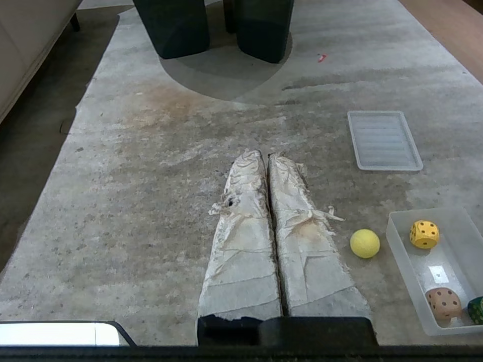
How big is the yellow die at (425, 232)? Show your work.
Physical span ≈ 6.6 cm
Edge pixels: (422, 248), (428, 221)
Apparent span = sqrt((428 - 422)^2 + (248 - 221)^2) = 28 px
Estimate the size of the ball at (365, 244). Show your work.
Physical span ≈ 6.7 cm
Edge pixels: (365, 229), (365, 258)
Apparent span = 258 - 229 = 29 px
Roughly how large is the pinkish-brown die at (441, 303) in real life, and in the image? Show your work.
Physical span ≈ 5.9 cm
Edge pixels: (431, 308), (458, 297)
Apparent span = sqrt((458 - 431)^2 + (308 - 297)^2) = 29 px
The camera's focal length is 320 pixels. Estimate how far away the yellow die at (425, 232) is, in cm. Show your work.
Depth = focal length * physical span / apparent span = 320 * 6.6 / 28 = 75.4 cm
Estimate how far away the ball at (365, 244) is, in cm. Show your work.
Depth = focal length * physical span / apparent span = 320 * 6.7 / 29 = 73.9 cm
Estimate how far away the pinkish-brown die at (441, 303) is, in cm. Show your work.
Depth = focal length * physical span / apparent span = 320 * 5.9 / 29 = 65.1 cm
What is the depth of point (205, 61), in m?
1.439
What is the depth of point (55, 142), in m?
1.155
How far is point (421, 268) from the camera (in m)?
0.744
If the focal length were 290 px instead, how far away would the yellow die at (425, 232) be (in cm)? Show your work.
Depth = focal length * physical span / apparent span = 290 * 6.6 / 28 = 68.4 cm
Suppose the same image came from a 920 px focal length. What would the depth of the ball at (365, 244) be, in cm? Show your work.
Depth = focal length * physical span / apparent span = 920 * 6.7 / 29 = 212.6 cm
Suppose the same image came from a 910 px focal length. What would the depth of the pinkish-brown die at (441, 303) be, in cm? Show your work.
Depth = focal length * physical span / apparent span = 910 * 5.9 / 29 = 185.1 cm
